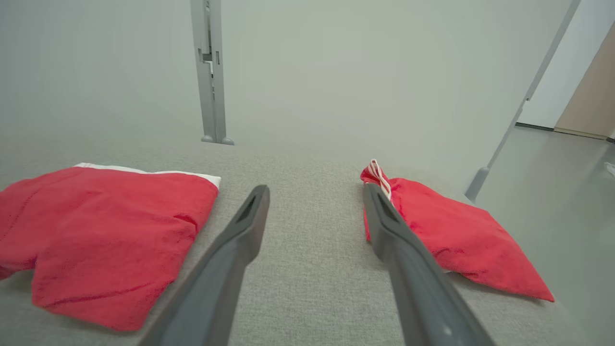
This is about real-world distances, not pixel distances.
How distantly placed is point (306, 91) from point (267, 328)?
0.660 metres

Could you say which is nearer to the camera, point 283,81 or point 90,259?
point 90,259

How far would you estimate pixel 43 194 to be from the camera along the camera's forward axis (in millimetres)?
195

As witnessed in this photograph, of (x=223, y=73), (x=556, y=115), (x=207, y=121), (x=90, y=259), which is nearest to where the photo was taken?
(x=90, y=259)

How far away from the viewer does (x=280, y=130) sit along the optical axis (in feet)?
2.609

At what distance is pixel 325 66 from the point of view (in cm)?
69.6

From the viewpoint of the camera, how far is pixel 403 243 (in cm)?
7.4

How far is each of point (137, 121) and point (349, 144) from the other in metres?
0.711

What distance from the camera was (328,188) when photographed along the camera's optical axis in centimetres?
36.7

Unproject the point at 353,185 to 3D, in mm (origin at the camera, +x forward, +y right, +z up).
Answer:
(385, 75, -22)

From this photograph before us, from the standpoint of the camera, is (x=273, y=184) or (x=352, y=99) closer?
(x=273, y=184)

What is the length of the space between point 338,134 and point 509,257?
0.600 metres

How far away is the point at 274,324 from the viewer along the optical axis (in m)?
0.192

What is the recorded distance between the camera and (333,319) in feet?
0.663

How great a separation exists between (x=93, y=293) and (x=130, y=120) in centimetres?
78.7

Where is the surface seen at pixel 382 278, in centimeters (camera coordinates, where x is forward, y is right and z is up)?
(24.2, 7.7, -10.9)

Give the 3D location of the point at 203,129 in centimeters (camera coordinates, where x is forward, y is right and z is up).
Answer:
(78.8, -34.3, 14.3)

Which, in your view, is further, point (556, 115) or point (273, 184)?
point (556, 115)

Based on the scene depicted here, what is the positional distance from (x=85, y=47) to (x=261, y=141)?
572 millimetres

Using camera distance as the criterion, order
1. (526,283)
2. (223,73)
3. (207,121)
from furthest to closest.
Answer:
1. (207,121)
2. (223,73)
3. (526,283)

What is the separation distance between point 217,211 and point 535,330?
354 mm

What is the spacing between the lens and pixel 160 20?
24.80 inches

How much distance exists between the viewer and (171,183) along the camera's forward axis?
0.261 m
